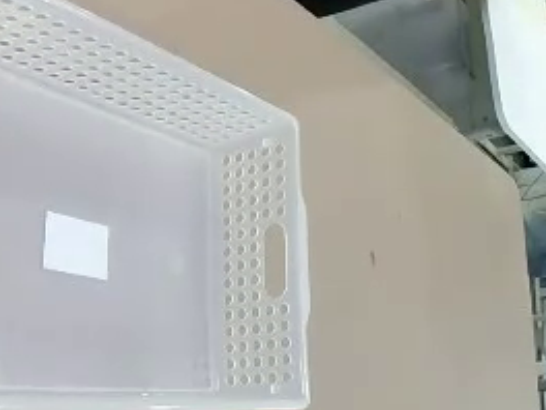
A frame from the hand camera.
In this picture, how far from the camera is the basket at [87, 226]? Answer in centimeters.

46.6 cm

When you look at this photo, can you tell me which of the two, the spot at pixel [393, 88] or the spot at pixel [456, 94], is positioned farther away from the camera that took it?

The spot at pixel [456, 94]

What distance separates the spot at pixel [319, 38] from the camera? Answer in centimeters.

74.3 cm

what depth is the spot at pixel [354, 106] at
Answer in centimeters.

78.2 cm

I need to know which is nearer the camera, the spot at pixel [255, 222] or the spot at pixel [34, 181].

The spot at pixel [34, 181]

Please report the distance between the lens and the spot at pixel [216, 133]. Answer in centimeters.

55.4 cm

